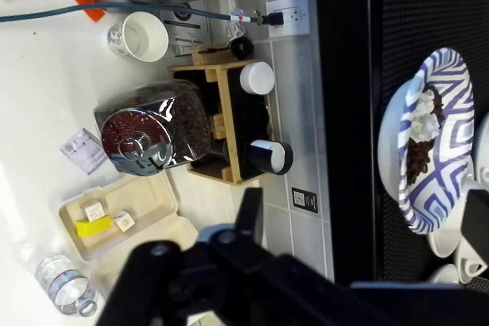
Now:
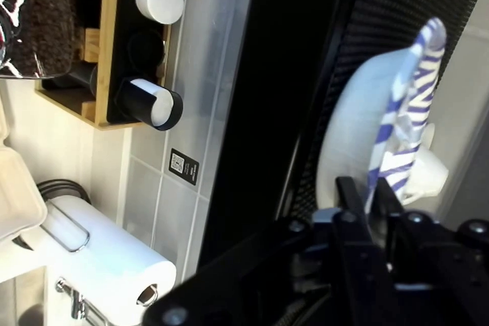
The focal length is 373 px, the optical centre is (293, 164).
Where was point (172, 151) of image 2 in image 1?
[293, 189]
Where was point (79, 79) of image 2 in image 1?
[216, 153]
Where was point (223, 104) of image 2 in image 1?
[323, 140]
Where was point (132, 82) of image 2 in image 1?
[252, 144]
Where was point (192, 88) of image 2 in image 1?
[296, 135]
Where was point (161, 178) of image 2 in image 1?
[290, 214]
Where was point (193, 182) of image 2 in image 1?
[315, 211]
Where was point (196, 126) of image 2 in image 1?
[306, 164]
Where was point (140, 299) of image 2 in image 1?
hidden
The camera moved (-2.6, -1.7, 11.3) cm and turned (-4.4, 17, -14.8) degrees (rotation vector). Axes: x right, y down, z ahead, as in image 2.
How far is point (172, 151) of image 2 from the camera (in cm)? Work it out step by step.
Same point in image 1: (293, 189)
Lens distortion: small
Without the rotation = (293, 189) rotated by (4.4, -17, 14.8) degrees = (177, 145)
Parallax in y = 145 - 151 = -6 px, too small to triangulate
Depth: about 73.1 cm
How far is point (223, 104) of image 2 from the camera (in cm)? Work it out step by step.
Same point in image 1: (323, 140)
Lens distortion: small
Without the rotation = (323, 140) rotated by (4.4, -17, 14.8) degrees = (221, 105)
Parallax in x = 221 - 223 = -2 px, too small to triangulate
Depth: about 64.5 cm
